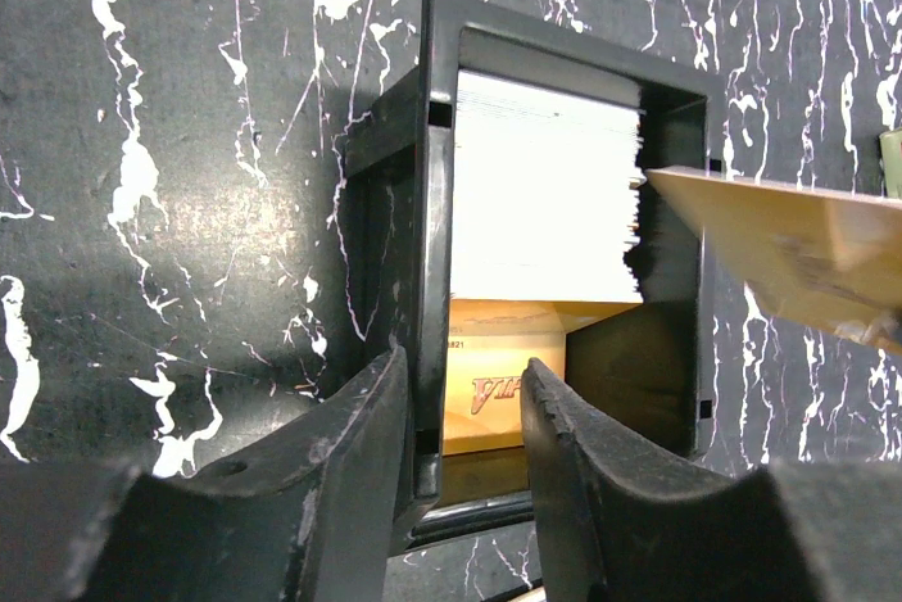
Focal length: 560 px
Question: In which direction and by how much should the end effector translate sideways to align with the orange-gold VIP card at x=835, y=254? Roughly is fine.
Answer: Right 7 centimetres.

Question: Distance of the orange-gold VIP card at x=835, y=254 from the lens? Roughly is fine.
Answer: 11 centimetres.

